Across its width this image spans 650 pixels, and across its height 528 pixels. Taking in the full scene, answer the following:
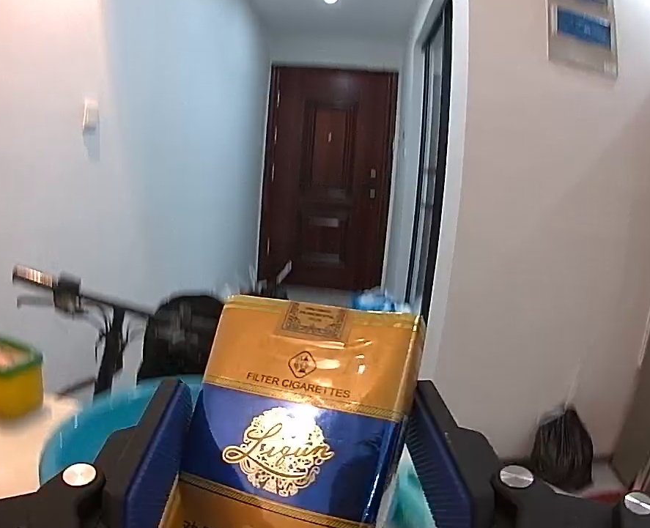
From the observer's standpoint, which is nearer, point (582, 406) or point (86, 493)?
point (86, 493)

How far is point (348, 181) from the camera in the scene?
13.190 feet

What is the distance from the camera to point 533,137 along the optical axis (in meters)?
1.410

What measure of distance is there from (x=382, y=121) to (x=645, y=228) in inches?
110.76

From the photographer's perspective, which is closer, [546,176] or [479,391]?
[546,176]

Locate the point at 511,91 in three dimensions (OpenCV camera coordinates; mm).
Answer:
(656, -597, 1390)

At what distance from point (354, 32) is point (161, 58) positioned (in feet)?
7.634

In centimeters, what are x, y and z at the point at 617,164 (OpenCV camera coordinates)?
(109.1, -37.0, 138.9)

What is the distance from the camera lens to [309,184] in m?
4.047

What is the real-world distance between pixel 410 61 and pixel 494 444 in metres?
2.848

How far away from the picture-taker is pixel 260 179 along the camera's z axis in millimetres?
4009

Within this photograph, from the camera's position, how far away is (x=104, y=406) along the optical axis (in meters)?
0.442

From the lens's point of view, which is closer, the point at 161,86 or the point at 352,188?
the point at 161,86

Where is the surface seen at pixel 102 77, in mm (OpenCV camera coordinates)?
(-744, -640, 1303)

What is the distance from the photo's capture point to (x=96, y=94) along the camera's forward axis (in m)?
1.284

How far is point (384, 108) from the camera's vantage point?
3868mm

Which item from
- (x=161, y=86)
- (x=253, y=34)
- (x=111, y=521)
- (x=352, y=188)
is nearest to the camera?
(x=111, y=521)

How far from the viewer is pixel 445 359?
1.577m

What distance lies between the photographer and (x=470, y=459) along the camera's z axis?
0.077 m

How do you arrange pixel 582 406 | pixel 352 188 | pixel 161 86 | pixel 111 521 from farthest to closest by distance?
pixel 352 188
pixel 161 86
pixel 582 406
pixel 111 521

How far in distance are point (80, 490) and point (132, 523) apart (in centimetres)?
1.1

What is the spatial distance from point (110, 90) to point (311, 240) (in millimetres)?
2861

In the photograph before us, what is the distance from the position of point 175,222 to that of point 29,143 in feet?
3.756
